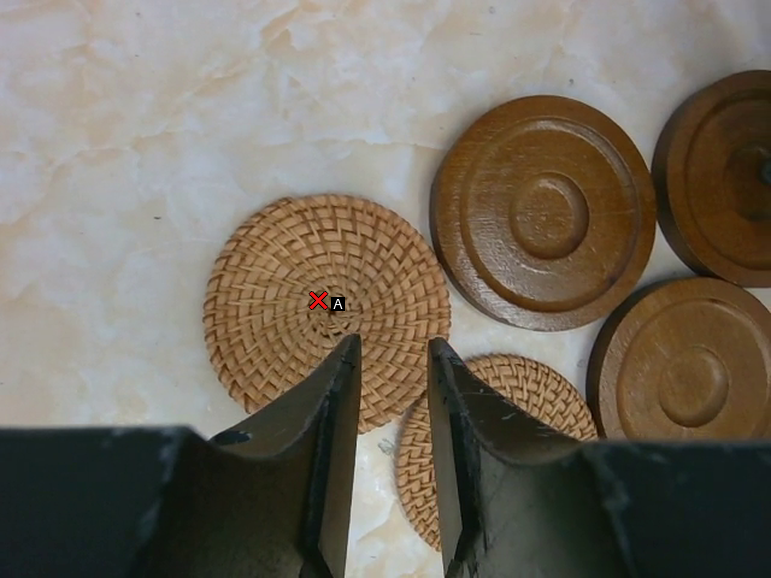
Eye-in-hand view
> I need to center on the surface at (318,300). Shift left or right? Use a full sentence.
The surface at (318,300) is positioned to the gripper's left.
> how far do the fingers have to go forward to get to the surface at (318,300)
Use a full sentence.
The approach-axis offset between the TCP and the surface at (318,300) is 4.8 cm.
